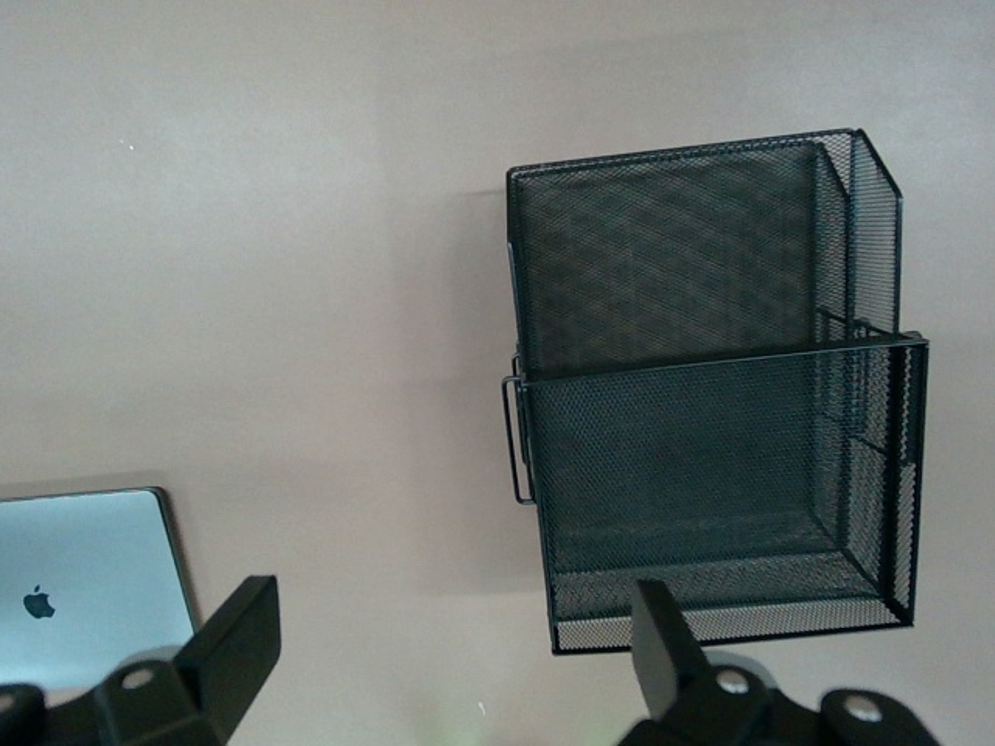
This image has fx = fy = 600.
Getting the fingertips onto the basket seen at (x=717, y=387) requires moving 0.201 m right, 0.008 m up and 0.358 m forward.
